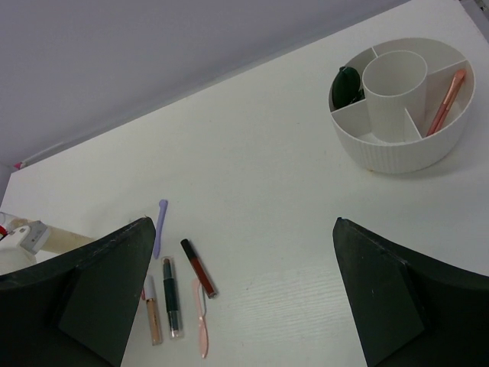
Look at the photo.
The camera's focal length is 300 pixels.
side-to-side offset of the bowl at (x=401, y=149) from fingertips right 6.5 inches
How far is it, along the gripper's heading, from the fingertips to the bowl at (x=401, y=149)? 5.8 inches
